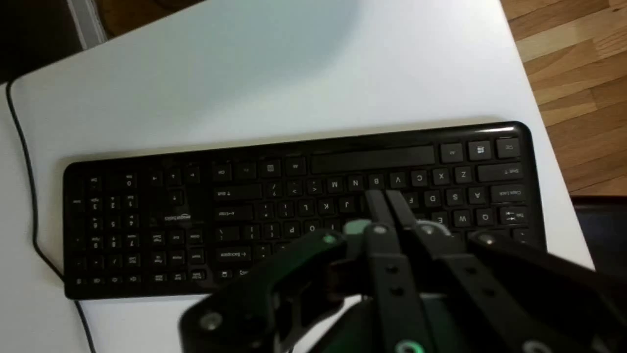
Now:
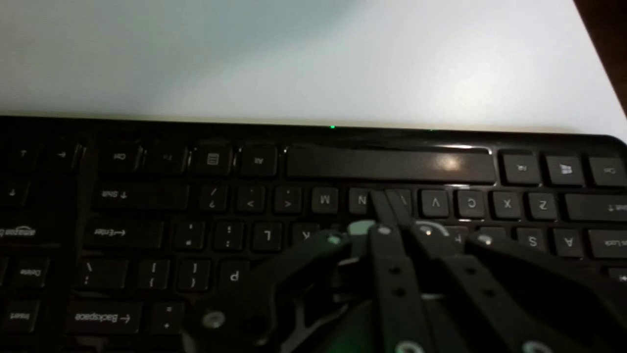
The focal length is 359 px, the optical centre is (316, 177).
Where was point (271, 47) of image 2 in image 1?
[292, 85]
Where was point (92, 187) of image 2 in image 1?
[211, 190]
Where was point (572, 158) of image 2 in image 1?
[485, 141]
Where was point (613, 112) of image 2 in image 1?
[526, 99]
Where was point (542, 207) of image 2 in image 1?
[462, 175]
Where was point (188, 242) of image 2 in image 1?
[265, 215]
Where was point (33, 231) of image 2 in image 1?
[189, 216]
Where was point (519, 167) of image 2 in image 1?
[450, 152]
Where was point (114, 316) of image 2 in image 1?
[238, 253]
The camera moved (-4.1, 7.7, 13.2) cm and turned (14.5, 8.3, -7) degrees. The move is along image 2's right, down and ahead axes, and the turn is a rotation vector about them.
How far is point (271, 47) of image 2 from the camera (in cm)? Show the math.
Match in image 1: (292, 85)
Lens distortion: small
Without the rotation = (292, 85) rotated by (-14.5, -8.3, 7) degrees = (246, 172)
Shift in y = 172 - 47 = 125 px
Pixels from centre = 172 - 177 = -5 px
Depth = (focal length * move down - pixels from centre * move ahead) / shift = (359 * 7.7 - (-5) * 13.2) / 125 = (2764.3 - (-66)) / 125 = 2830.3 / 125 = 22.6 cm
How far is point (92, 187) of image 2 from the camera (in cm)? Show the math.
Match in image 1: (211, 190)
Lens distortion: small
Without the rotation = (211, 190) rotated by (-14.5, -8.3, 7) degrees = (139, 269)
Shift in y = 269 - 187 = 82 px
Pixels from centre = 269 - 177 = 92 px
Depth = (focal length * move down - pixels from centre * move ahead) / shift = (359 * 7.7 - 92 * 13.2) / 82 = (2764.3 - 1214.4) / 82 = 1549.9 / 82 = 18.9 cm
